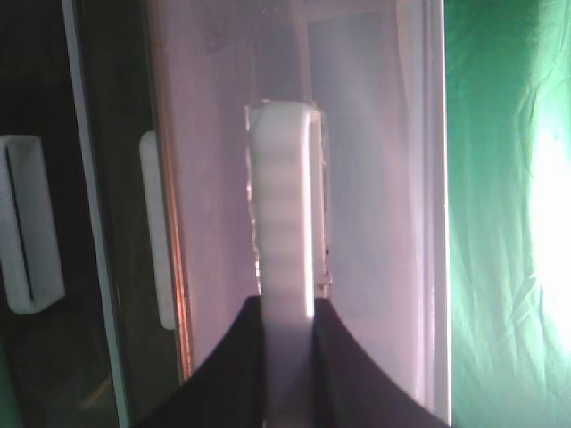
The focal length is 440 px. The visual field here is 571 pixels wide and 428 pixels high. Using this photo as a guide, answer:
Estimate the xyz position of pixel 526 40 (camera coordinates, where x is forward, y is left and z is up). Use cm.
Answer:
(47.2, -25.5, 16.8)

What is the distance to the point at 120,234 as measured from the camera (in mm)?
264

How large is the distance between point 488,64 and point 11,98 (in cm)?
45.2

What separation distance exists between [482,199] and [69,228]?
42.4 cm

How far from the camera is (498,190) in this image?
49.6 cm

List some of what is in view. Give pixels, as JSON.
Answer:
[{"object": "white handle", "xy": [285, 214]}, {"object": "clear drawer", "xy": [375, 177]}]

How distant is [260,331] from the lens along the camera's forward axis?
3.75 inches

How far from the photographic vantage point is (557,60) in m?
0.473

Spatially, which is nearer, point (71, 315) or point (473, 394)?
point (71, 315)

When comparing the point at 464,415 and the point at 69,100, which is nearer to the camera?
the point at 69,100

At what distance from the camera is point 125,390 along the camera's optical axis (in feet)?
0.914

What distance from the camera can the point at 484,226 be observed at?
1.651 ft

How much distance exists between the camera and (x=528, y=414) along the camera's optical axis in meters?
0.512

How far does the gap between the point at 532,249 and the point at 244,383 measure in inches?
19.95

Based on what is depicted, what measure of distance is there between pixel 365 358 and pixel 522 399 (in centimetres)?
53.8

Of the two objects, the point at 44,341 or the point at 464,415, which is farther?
the point at 464,415

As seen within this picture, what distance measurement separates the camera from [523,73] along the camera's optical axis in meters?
0.476

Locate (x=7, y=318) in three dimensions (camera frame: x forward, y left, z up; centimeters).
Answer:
(28.4, 18.0, -7.8)
